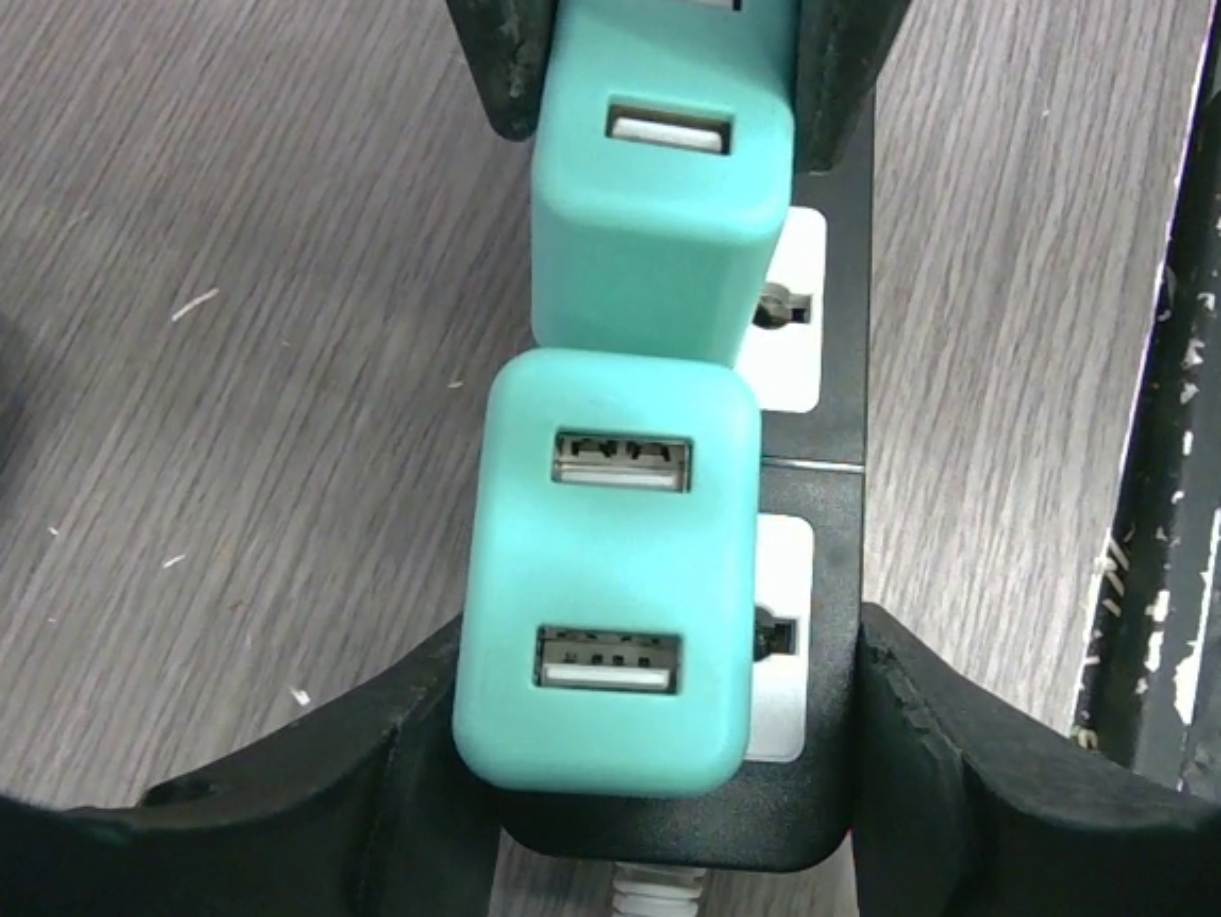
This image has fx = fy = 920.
Toward the teal plug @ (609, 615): does the white power strip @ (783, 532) go closer to the camera or farther from the camera?
A) closer B) farther
A
Would the teal plug be too wide for fingers opened to 4cm?
A) No B) Yes
A
